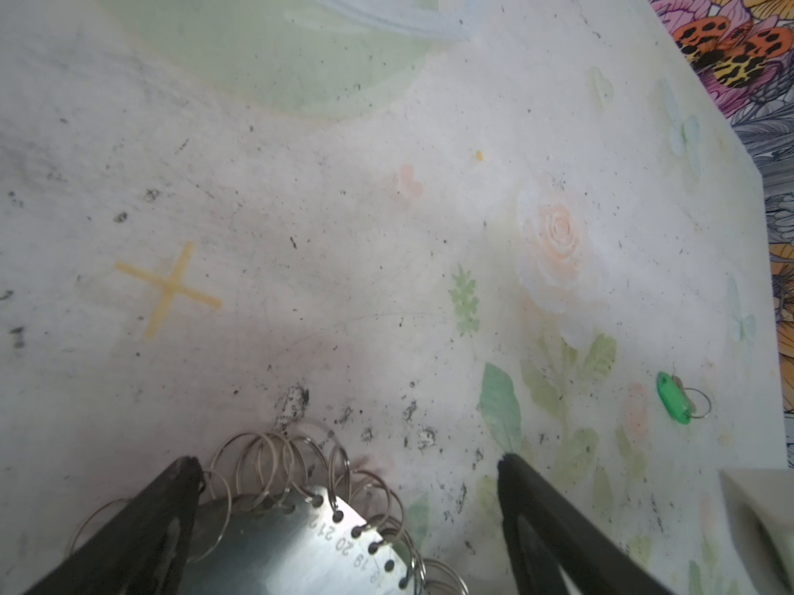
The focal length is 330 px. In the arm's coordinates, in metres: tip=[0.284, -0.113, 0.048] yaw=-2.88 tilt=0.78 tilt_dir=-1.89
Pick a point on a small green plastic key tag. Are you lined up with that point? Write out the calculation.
Small green plastic key tag: at (673, 400)
Where the gripper would land if lowered vertically: (296, 444)
Offset right in the image ≈ 0.337 m
Offset up in the image ≈ -0.009 m (measured parallel to the ground, though from here the point appears above the landing spot)
Image right, in the arm's axes = (cos(yaw), sin(yaw)) = (cos(-2.88), sin(-2.88)) = (-0.966, -0.259)
Image up, in the arm's axes = (-sin(yaw), cos(yaw)) = (0.259, -0.966)
Move = offset right × image right + offset up × image up = 0.337 × (-0.966, -0.259) + (-0.009) × (0.259, -0.966) = (-0.328, -0.079) m
Goal = tip + move = (0.284, -0.113) + (-0.328, -0.079) = (-0.044, -0.192) m
Length of the move = √((-0.328)² + (-0.079)²) = 0.337 m
Lined up (within 0.02 m)? 0.337 ≥ 0.02, so no
